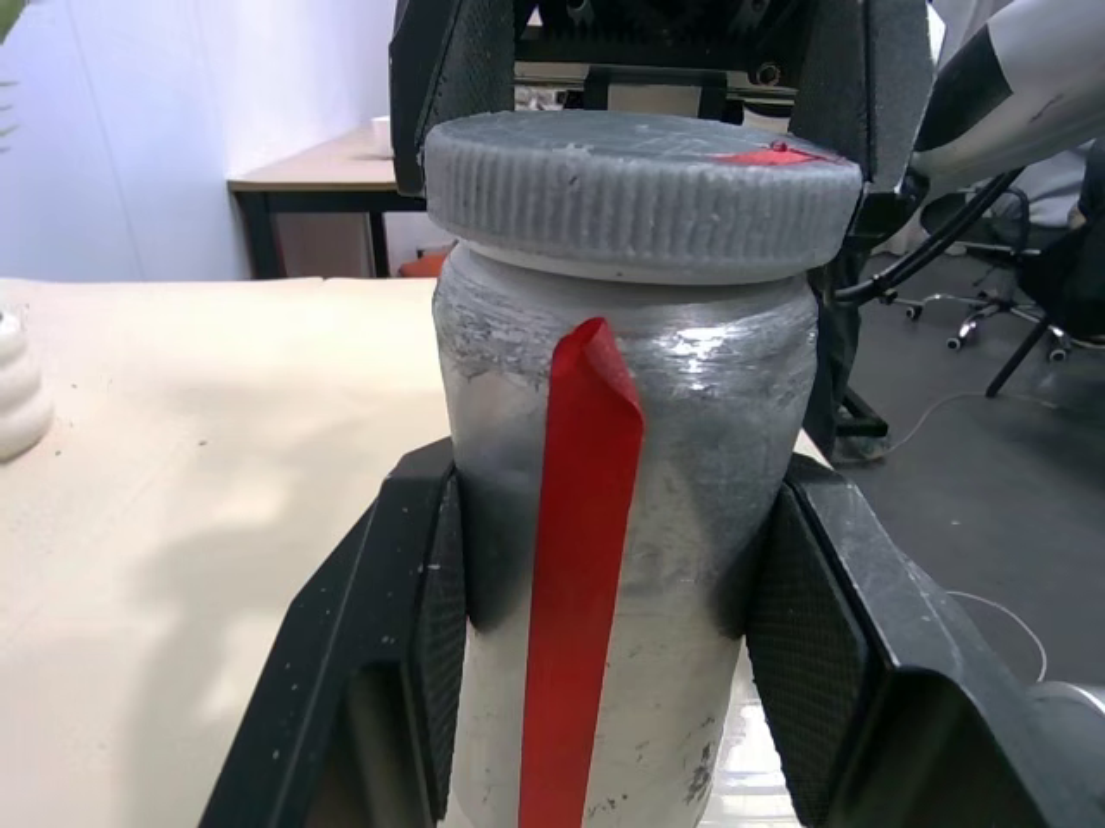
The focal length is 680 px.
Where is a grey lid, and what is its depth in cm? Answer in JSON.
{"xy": [662, 197], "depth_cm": 5.8}
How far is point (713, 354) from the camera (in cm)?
6.5
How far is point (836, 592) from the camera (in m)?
0.064
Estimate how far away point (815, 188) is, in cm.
6.2
